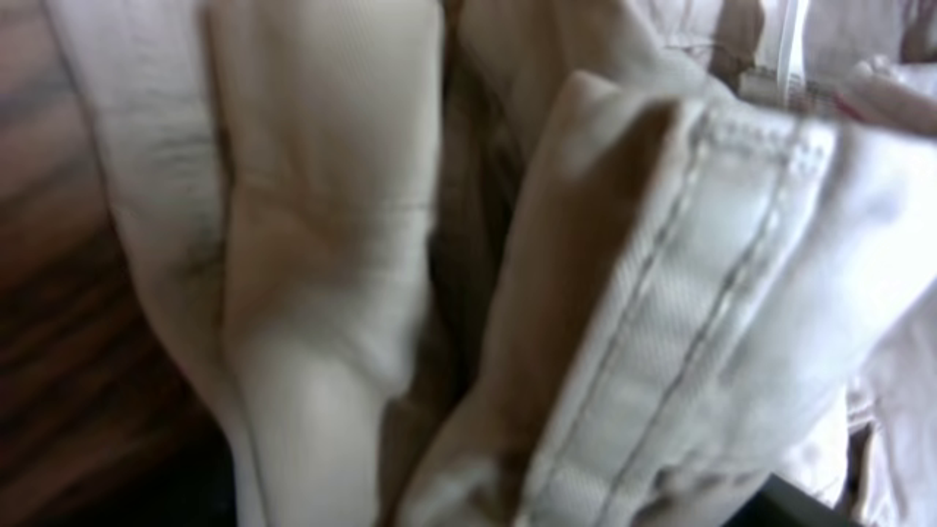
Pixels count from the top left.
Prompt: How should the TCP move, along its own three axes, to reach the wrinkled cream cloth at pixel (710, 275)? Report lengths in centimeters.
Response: Right 2.8 cm; up 4.8 cm; back 2.3 cm.

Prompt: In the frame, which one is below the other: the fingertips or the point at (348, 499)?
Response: The point at (348, 499).

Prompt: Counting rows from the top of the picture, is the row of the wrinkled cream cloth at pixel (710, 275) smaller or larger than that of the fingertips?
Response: Smaller.

